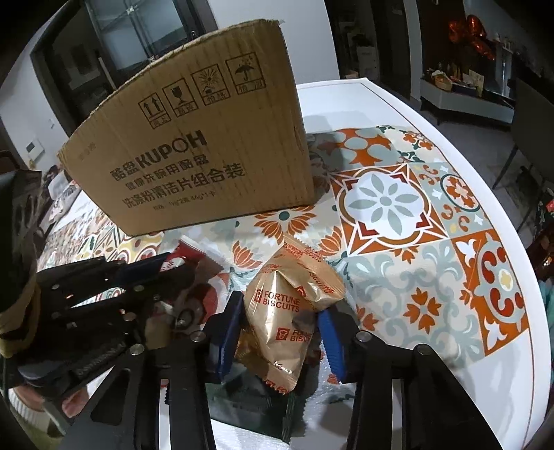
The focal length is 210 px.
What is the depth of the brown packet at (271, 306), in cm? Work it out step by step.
True span ≈ 4.2 cm
Opposite edges: (245, 292), (314, 329)
Span in pixels = √((314 − 245)² + (329 − 292)²) = 78 px
Distance = focal length × true span ÷ span in pixels = 210 × 4.2 ÷ 78 = 11.3 cm
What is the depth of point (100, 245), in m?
0.253
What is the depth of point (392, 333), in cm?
11.2
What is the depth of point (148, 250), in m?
0.210
